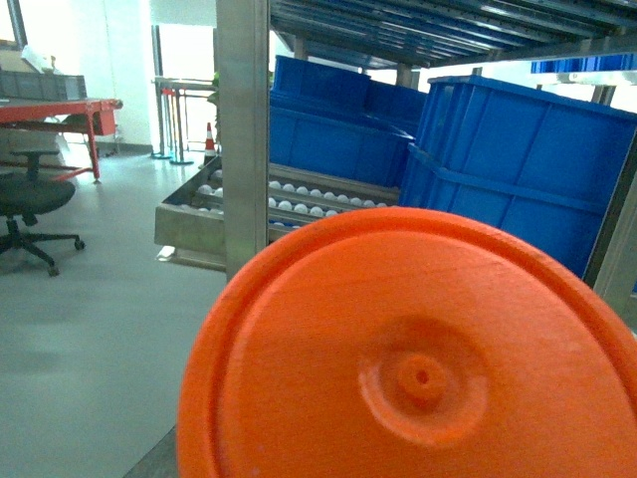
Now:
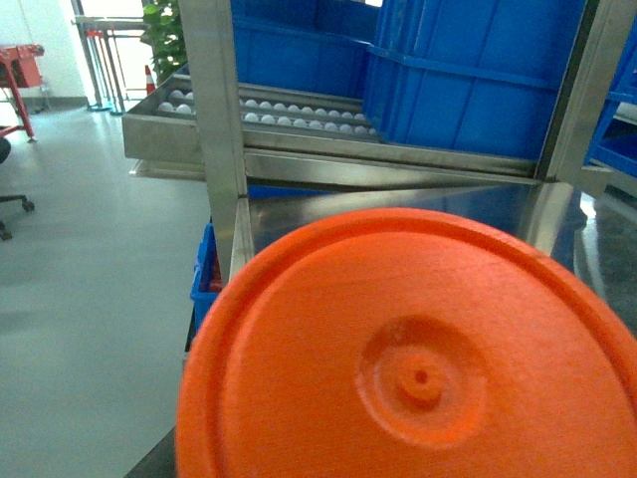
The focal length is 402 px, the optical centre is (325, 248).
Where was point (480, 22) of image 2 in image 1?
[520, 142]
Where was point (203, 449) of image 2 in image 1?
on the gripper
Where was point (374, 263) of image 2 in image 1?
moved
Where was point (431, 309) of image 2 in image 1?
moved
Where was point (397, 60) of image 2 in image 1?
[433, 170]
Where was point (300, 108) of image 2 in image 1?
[336, 195]
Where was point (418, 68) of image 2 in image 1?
[453, 180]
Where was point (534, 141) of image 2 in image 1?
[576, 261]
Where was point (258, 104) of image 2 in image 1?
[295, 188]
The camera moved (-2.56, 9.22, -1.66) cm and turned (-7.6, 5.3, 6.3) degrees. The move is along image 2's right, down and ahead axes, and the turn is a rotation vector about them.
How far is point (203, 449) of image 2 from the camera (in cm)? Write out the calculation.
Match in image 1: it moves with the camera, so can't triangulate
Estimated depth ≈ 6.9 cm
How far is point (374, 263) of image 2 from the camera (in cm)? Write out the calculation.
Match in image 1: it moved, so can't triangulate
Estimated depth ≈ 9.2 cm
